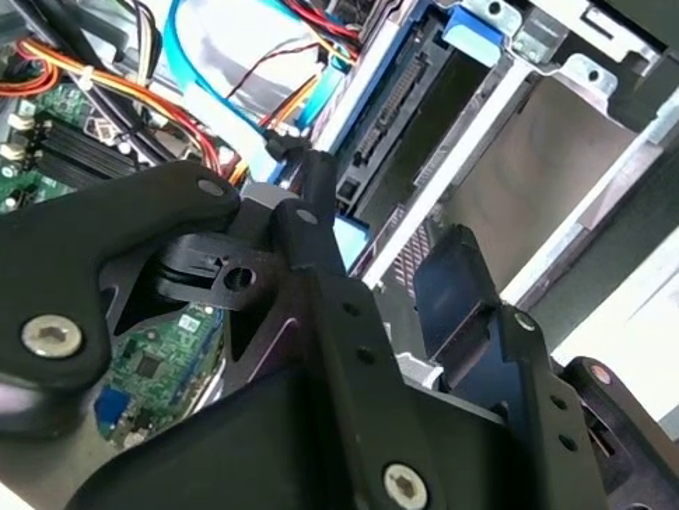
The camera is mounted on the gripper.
What's the distance from my viewpoint to the surface at (304,292)? A rough figure will do. 4 in
Judging from the image, how far is the surface at (304,292) from the surface at (255,421)? A rough figure will do. 1 in
The surface at (465,275) from the surface at (367,328), distance? A rough figure will do. 2 in
